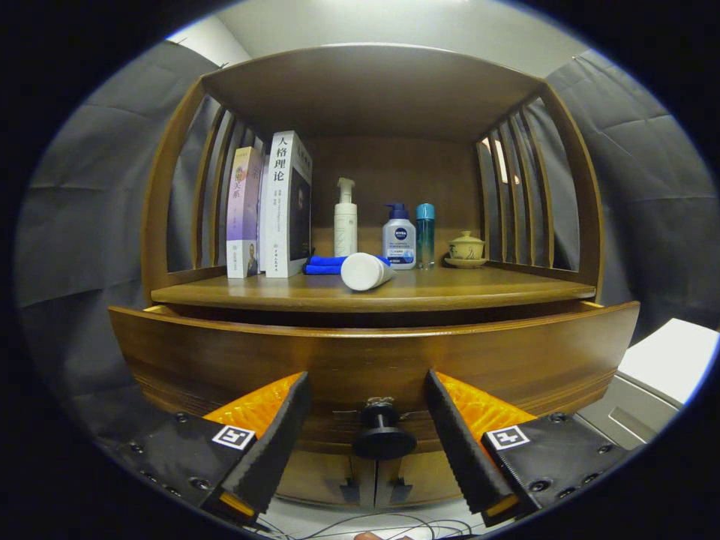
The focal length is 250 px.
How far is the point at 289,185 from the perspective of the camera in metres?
0.33

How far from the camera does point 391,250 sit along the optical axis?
421 mm

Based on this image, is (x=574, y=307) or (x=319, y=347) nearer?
(x=319, y=347)

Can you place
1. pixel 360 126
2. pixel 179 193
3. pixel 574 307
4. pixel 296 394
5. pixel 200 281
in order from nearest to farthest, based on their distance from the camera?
1. pixel 296 394
2. pixel 574 307
3. pixel 200 281
4. pixel 360 126
5. pixel 179 193

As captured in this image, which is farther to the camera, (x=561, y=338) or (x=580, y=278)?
(x=580, y=278)

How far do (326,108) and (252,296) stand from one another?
1.349 feet

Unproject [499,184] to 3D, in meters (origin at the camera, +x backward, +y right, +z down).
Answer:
(-0.411, 0.276, -0.201)

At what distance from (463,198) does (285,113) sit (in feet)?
1.44

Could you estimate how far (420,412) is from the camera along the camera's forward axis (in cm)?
13.1

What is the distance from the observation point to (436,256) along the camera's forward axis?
0.52 metres

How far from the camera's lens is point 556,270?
0.875ft

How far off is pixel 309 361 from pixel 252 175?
329 mm

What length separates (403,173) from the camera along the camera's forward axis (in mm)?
505

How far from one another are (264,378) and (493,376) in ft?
0.49

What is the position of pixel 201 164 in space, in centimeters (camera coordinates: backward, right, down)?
(-28.5, -24.6, -18.7)

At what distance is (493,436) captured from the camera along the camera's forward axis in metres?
0.06

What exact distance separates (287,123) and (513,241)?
20.61 inches

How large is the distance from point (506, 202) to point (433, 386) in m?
0.44

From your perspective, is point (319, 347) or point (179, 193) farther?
point (179, 193)

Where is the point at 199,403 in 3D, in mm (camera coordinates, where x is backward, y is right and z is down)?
(-138, -134, 122)

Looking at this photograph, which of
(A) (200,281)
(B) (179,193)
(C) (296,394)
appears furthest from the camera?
(B) (179,193)

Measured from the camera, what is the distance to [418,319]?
0.638ft

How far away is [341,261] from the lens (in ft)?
1.21
